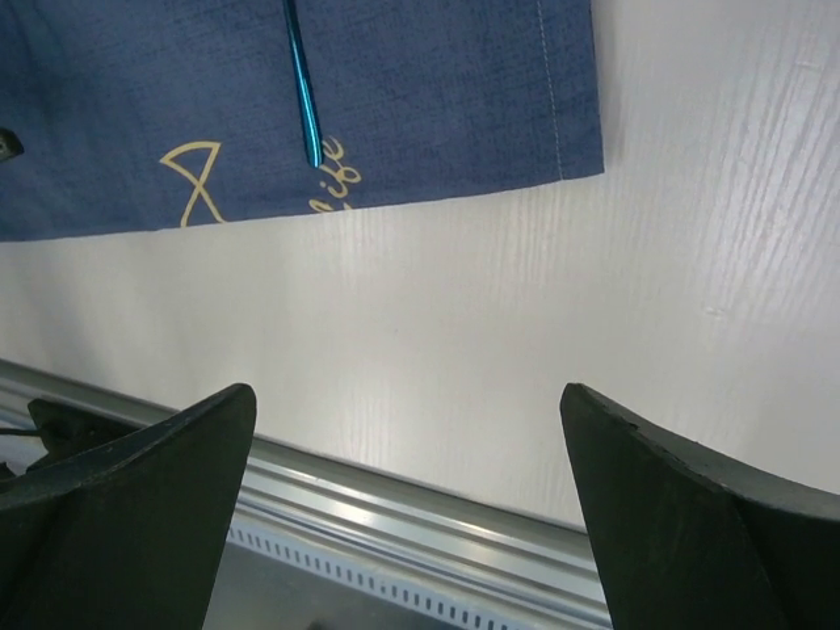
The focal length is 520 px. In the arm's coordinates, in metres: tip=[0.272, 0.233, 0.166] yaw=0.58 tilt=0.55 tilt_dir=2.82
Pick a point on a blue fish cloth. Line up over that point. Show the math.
Blue fish cloth: at (152, 114)
Where the gripper would land: (511, 244)
Error right in the picture ≈ -0.227 m
Error up in the picture ≈ 0.059 m
Picture right, in the arm's axes = (cos(yaw), sin(yaw)) = (cos(0.58), sin(0.58)) = (0.836, 0.548)
Picture up, in the arm's axes = (-sin(yaw), cos(yaw)) = (-0.548, 0.836)
Move = error right × picture right + error up × picture up = -0.227 × (0.836, 0.548) + 0.059 × (-0.548, 0.836) = (-0.222, -0.075) m
Target = tip + move = (0.272, 0.233) + (-0.222, -0.075) = (0.050, 0.158) m
Length of the move = √((-0.222)² + (-0.075)²) = 0.234 m
Lined up before moving (within 0.02 m)? 0.234 ≥ 0.02, so no
